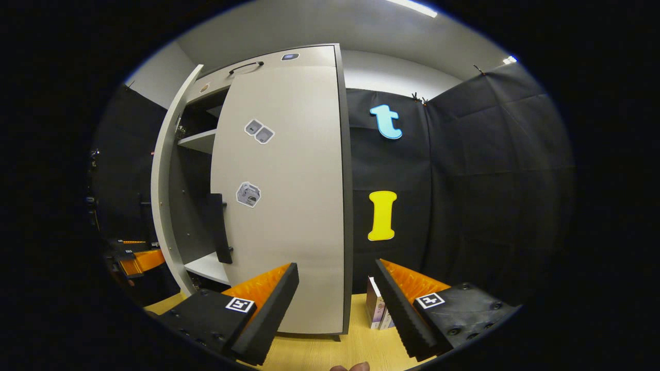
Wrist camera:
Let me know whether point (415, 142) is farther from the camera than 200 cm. Nope
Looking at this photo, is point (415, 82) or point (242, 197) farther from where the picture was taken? Point (415, 82)
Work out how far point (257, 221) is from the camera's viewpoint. 25.7 cm
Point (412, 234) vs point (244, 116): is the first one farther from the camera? Yep
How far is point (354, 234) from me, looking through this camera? 89.3 cm
